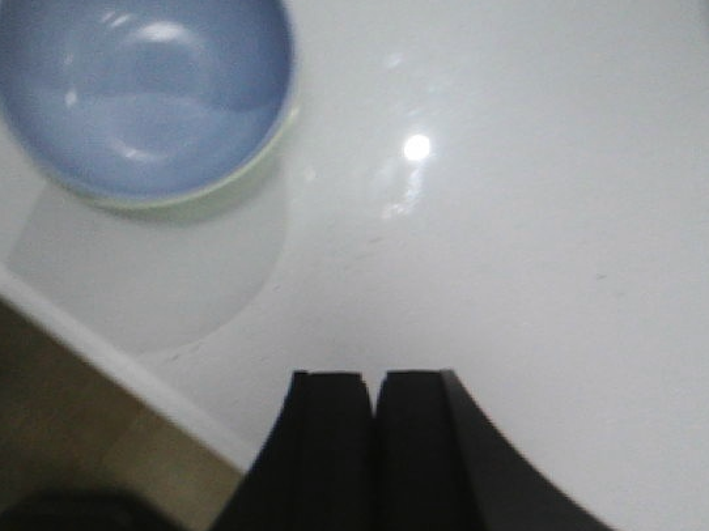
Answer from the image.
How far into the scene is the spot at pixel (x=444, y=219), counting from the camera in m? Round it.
approx. 0.34 m

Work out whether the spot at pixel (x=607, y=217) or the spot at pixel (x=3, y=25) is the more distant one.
the spot at pixel (x=607, y=217)

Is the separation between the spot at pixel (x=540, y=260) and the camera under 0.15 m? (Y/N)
N

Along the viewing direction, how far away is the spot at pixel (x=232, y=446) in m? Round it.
approx. 0.30 m

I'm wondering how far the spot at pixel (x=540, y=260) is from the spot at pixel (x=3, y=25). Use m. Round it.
approx. 0.28 m

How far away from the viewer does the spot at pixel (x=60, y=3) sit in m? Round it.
approx. 0.32 m

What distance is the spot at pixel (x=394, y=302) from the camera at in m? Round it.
approx. 0.33 m

